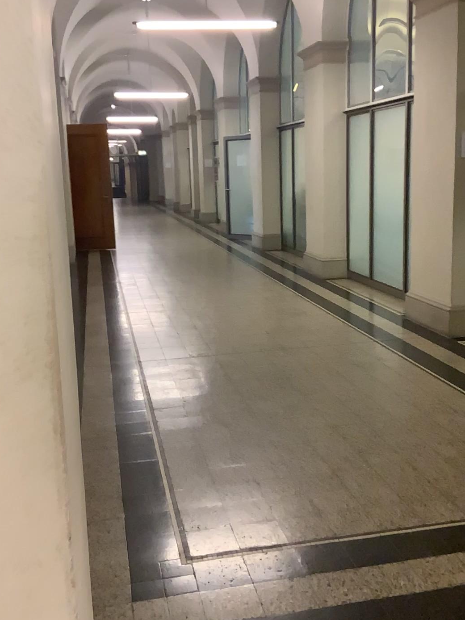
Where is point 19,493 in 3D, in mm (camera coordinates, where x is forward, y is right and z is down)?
(1122, -329, 284)

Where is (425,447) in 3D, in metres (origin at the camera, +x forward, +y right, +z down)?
(3.81, 1.03, 0.73)

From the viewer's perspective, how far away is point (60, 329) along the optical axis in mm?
1162

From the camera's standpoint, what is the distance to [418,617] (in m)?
2.40

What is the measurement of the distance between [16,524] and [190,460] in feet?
8.65

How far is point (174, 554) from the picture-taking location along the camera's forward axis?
2830 mm

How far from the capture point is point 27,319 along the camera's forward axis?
42.3 inches

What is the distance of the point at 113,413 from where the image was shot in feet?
14.5

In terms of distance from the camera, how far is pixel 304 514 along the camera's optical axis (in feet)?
10.3

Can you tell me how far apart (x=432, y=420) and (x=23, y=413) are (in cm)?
345

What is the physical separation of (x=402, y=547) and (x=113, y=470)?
4.94 ft

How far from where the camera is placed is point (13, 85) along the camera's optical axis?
1.00 metres

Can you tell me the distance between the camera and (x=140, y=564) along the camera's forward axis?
2.76 metres

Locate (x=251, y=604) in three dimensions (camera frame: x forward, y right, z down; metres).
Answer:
(2.51, 0.07, 1.02)

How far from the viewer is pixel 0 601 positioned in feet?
3.74
